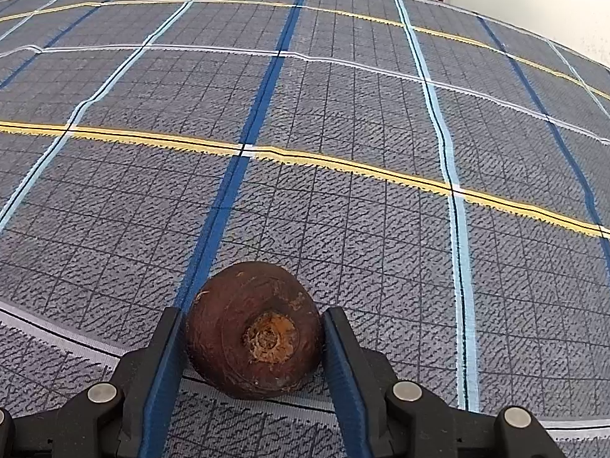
Camera distance of the rough round brown fruit? Tell me briefly.
Maybe 101 millimeters.

the rough round brown fruit, width
Tell me briefly.
Around 38 millimeters, I'd say.

